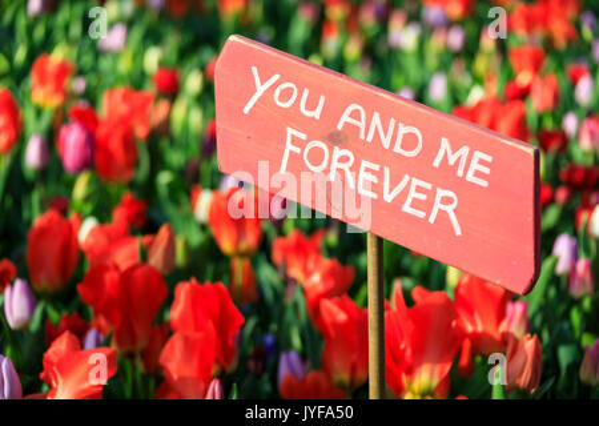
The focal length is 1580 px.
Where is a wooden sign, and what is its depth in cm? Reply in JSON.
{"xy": [380, 161], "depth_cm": 117.2}
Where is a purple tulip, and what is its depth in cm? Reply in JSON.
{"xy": [76, 147], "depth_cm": 188.4}
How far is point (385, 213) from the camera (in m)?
1.18
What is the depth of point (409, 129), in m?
1.15
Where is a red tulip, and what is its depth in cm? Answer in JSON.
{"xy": [421, 344], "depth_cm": 130.2}
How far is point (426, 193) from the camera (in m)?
1.16
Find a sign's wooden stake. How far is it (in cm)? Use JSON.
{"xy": [376, 317], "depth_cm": 122.4}
